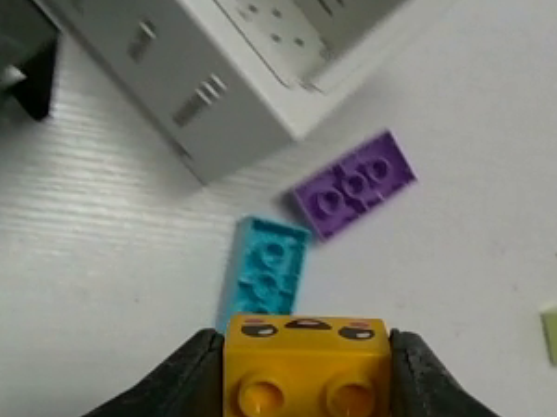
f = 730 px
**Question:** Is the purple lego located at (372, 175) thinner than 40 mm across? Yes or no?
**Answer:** yes

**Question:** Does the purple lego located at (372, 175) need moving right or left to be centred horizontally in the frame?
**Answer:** left

